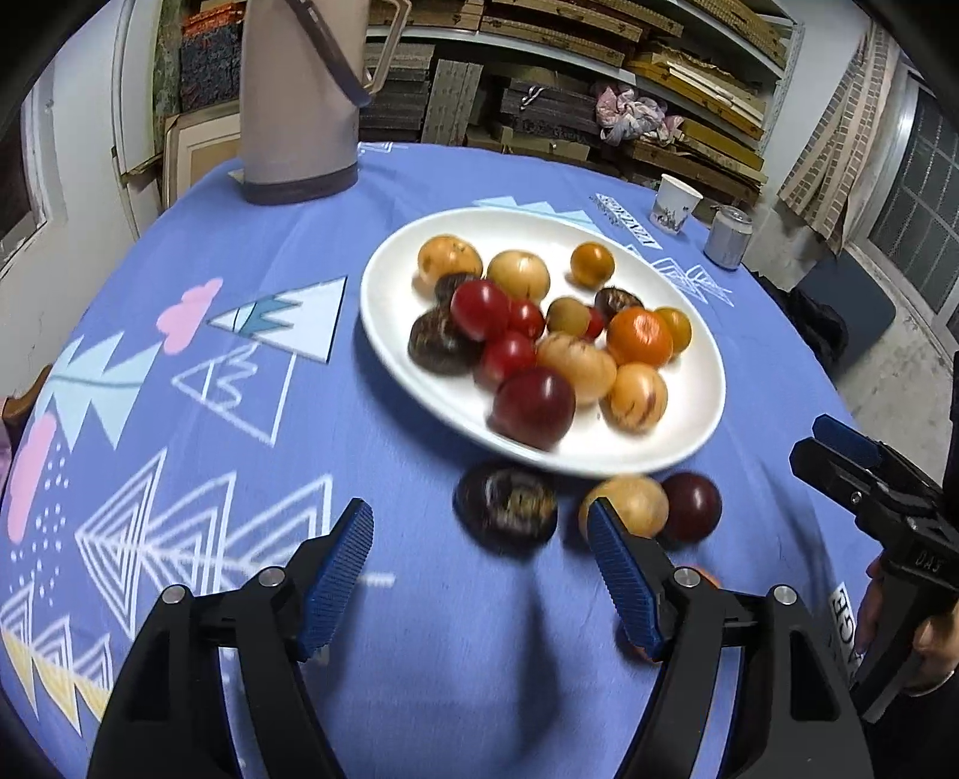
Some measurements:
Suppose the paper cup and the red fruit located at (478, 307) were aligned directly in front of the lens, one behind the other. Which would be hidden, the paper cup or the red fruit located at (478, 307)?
the paper cup
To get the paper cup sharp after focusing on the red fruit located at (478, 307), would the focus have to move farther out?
yes
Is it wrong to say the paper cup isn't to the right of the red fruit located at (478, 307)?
yes
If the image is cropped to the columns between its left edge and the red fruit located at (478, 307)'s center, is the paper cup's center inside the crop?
no
